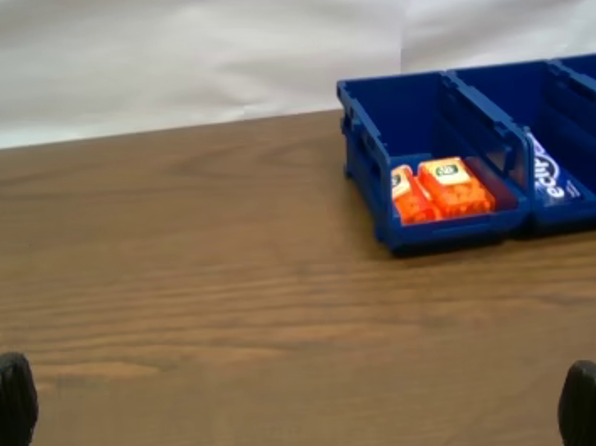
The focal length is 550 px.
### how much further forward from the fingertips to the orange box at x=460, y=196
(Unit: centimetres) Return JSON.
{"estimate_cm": 29.2}

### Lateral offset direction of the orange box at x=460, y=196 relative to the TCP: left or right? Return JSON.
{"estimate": "right"}

